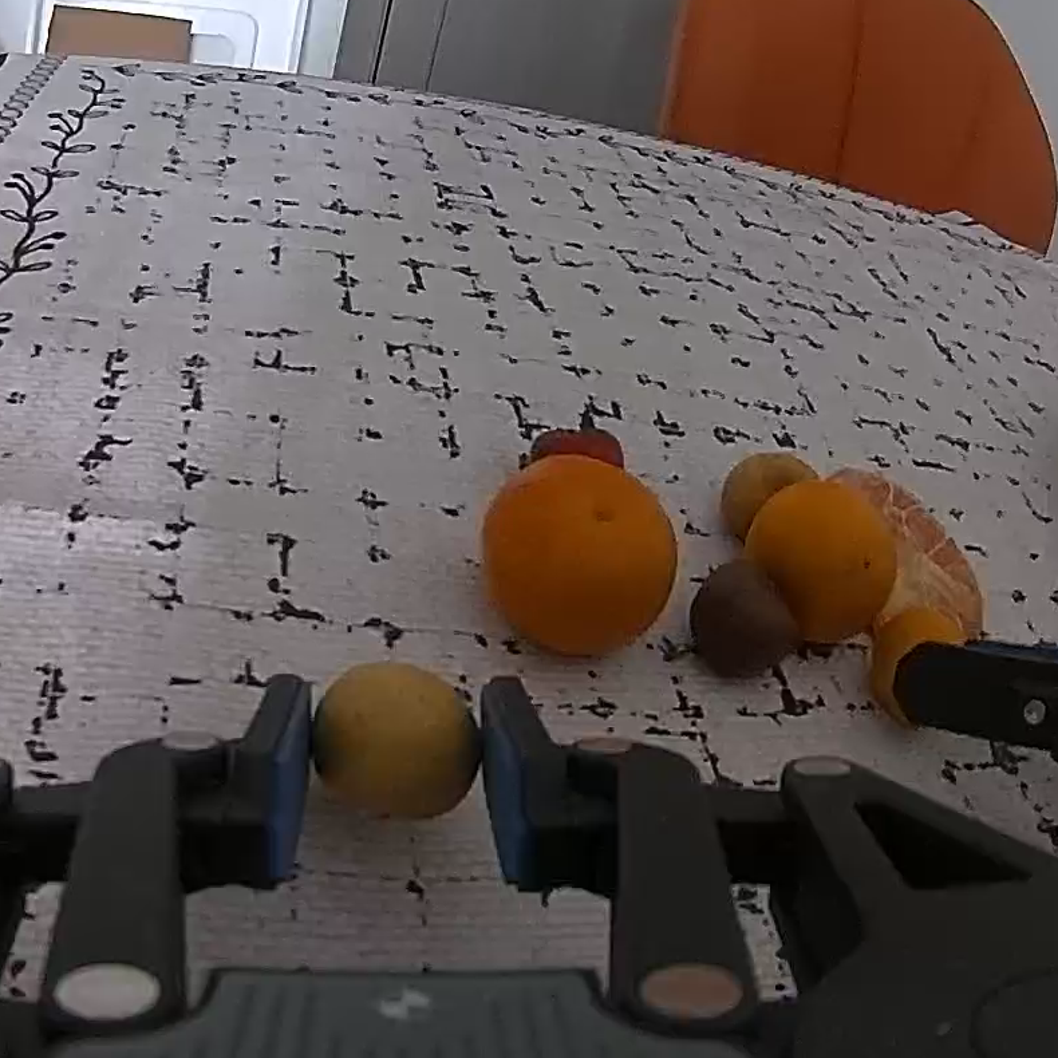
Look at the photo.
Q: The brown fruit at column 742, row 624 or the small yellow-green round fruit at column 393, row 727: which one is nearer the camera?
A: The small yellow-green round fruit
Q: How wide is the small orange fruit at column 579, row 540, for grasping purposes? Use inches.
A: 1.6 inches
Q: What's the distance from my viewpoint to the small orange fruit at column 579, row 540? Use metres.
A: 0.196 metres
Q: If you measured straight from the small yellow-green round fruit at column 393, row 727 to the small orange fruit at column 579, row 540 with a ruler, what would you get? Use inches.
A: 2.8 inches
